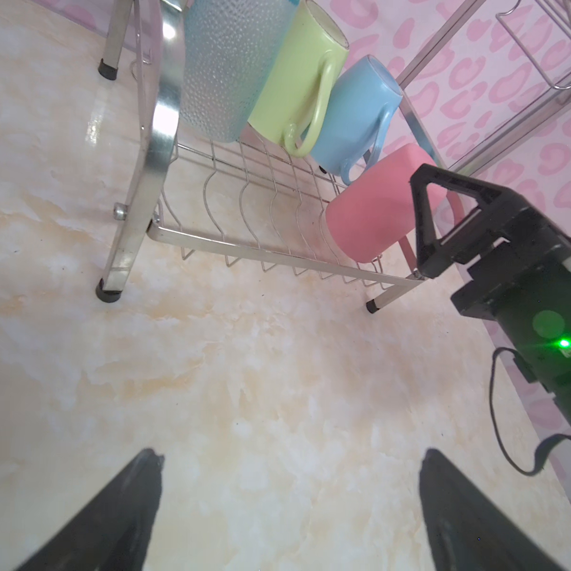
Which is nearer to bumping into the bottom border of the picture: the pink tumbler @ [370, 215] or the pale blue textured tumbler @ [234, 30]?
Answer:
The pink tumbler.
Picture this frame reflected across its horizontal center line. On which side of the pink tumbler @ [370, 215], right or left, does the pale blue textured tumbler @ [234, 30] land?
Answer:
Left.
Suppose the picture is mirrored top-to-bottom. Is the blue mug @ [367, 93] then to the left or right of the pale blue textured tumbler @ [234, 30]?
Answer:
Right.
